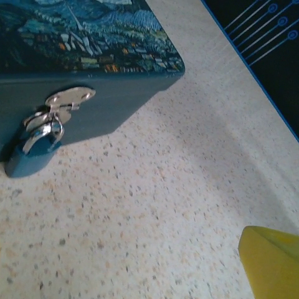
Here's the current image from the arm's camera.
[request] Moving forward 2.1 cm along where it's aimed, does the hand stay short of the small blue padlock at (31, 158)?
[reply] Yep.
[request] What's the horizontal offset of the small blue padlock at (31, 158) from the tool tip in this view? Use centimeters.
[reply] Left 4.3 cm.
